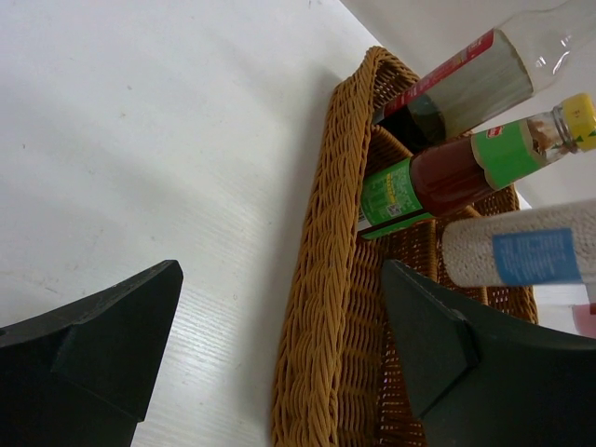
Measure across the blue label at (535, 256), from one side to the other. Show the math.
True span ≈ 3.9 cm
Edge pixels: (533, 231), (539, 284)
Span in the image = √((539 - 533)² + (284 - 231)²) = 53 px
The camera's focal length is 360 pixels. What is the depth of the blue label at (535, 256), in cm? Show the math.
Depth = focal length × true span / span in the image = 360 × 3.9 / 53 = 26.5 cm
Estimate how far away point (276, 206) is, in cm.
30.0
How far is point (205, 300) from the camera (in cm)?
23.7
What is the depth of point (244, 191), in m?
0.28
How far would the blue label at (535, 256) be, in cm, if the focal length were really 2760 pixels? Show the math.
Depth = focal length × true span / span in the image = 2760 × 3.9 / 53 = 203.1 cm
